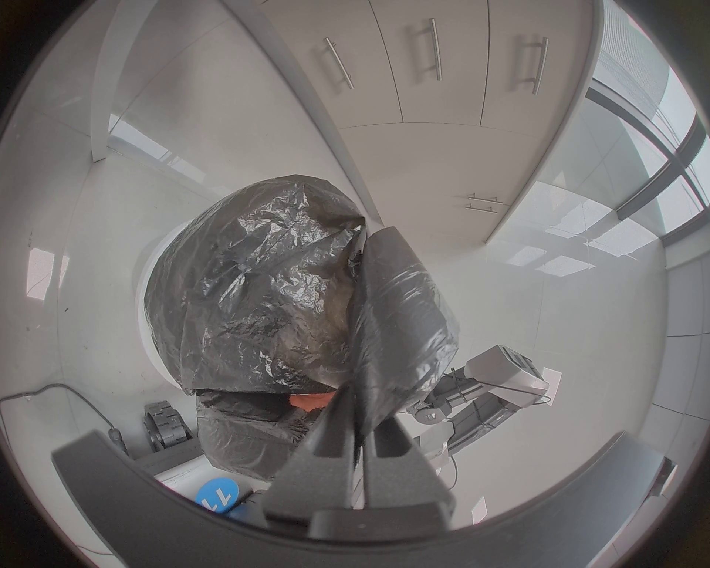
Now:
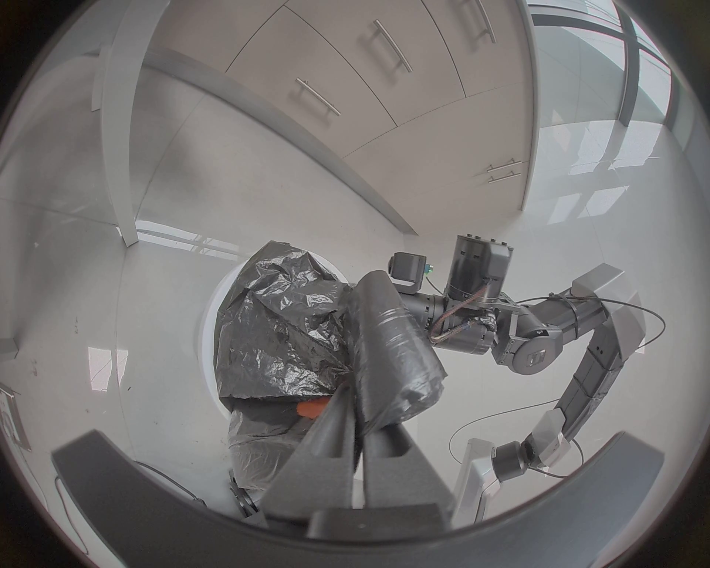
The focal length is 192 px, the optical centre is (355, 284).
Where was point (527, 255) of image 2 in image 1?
[472, 283]
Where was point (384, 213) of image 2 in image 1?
[360, 195]
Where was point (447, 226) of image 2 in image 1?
[411, 228]
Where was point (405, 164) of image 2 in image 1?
[395, 159]
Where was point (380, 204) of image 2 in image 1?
[359, 185]
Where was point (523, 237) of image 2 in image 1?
[478, 264]
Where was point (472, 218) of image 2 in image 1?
[438, 231]
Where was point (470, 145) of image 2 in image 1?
[463, 169]
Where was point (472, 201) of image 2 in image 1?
[444, 217]
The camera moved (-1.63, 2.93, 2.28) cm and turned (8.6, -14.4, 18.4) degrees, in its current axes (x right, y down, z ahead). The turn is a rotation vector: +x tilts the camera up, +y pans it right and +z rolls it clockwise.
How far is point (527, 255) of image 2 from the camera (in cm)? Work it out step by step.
Same point in image 1: (472, 283)
Lens distortion: too large to triangulate
Depth by eye ~ 79.0 cm
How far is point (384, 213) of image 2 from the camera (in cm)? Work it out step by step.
Same point in image 1: (360, 195)
Lens distortion: small
With the camera's turn undone = (360, 195) rotated by (-8.6, 14.4, -18.4) degrees = (384, 222)
Shift in y = 222 - 213 = 9 px, too small to triangulate
Depth by eye ~ 111.0 cm
